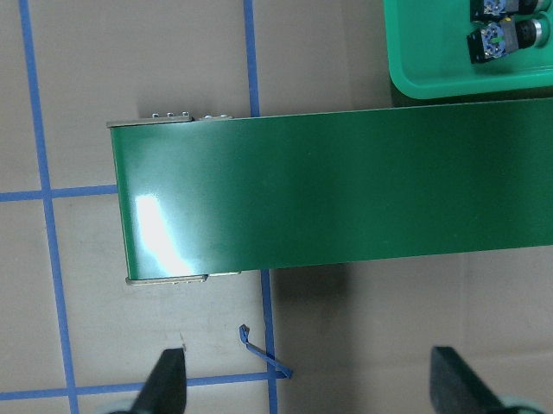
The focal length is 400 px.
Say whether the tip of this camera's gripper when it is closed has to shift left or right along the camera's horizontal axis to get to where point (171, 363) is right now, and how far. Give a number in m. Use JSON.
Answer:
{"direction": "left", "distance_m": 0.047}

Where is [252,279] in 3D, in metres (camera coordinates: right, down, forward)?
(-0.032, 0.086, 0.472)

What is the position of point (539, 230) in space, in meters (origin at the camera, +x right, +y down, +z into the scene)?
(0.265, 0.025, 0.407)

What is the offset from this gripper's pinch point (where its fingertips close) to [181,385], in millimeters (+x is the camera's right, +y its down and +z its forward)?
(-46, 4, -22)

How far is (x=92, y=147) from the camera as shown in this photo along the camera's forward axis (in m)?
0.446

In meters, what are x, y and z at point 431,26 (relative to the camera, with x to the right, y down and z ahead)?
(0.170, -0.203, 0.448)

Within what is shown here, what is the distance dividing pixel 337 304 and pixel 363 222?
0.441 feet

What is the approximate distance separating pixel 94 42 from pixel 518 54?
47.7cm

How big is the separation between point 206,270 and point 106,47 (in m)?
0.268

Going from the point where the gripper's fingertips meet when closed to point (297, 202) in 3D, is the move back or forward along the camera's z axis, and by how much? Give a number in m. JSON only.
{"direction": "forward", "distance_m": 0.230}

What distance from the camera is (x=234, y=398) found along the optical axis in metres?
0.489

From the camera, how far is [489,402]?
4.35 inches

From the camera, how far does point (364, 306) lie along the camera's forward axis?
1.583 ft

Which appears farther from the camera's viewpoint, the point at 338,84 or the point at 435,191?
the point at 338,84

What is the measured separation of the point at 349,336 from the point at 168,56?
38.8 cm

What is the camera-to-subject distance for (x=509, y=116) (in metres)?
0.392

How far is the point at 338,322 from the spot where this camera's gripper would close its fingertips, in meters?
0.338

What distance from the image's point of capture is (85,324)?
468mm

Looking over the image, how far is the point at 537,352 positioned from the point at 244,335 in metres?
0.369

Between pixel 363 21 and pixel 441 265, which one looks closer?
pixel 363 21

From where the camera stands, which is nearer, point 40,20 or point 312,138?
point 312,138

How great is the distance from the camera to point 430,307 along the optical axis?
0.487 metres

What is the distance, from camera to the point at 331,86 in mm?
452

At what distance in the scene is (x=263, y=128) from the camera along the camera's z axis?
1.251 ft

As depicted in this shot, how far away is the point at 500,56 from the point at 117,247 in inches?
18.76
